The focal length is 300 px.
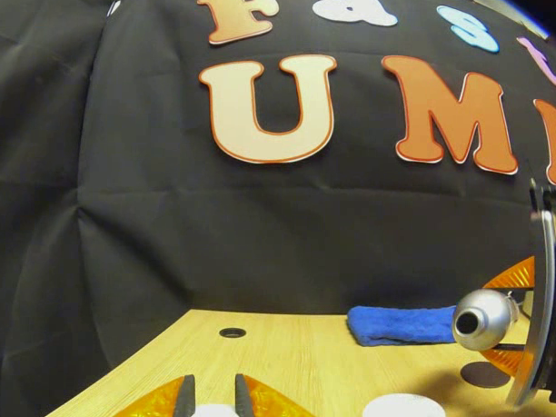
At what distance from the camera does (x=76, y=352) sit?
474 mm

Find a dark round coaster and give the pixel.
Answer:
(483, 374)

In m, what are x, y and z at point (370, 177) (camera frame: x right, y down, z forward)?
(0.210, -0.084, 0.634)

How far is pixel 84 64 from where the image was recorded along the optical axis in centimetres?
59.7

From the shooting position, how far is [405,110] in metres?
0.606

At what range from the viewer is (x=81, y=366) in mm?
474

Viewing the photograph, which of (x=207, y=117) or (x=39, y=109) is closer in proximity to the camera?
(x=39, y=109)

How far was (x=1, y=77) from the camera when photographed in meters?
0.321

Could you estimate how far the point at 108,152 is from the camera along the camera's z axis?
0.624 m

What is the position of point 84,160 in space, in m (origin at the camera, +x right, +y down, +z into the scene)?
(-0.468, -0.159, 0.602)

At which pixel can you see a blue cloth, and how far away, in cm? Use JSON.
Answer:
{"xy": [400, 324], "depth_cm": 51.7}

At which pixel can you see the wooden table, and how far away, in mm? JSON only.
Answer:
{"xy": [299, 361], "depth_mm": 427}

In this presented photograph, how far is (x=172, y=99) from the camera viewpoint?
2.151ft

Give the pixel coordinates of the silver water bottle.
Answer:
(483,317)

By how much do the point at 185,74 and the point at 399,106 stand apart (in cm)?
52.4

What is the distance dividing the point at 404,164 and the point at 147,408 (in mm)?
673

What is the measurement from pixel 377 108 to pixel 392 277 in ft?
1.448

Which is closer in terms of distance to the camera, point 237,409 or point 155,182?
point 237,409

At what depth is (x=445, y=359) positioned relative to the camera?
392mm

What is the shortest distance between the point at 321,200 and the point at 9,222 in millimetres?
647

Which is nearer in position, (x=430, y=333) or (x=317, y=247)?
(x=430, y=333)
